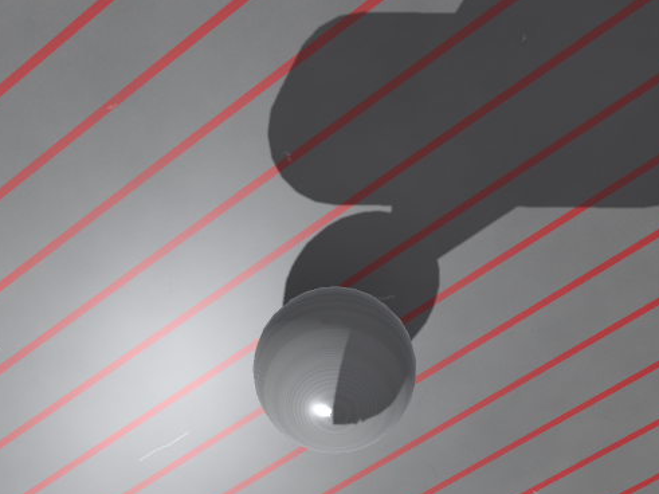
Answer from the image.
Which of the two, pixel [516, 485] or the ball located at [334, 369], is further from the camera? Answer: pixel [516, 485]
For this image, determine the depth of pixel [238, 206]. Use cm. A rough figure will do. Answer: 20
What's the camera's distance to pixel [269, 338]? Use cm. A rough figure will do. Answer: 18
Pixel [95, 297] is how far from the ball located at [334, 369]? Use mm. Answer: 108
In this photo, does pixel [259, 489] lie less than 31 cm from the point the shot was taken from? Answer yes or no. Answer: yes
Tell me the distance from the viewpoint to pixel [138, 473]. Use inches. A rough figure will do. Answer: 9
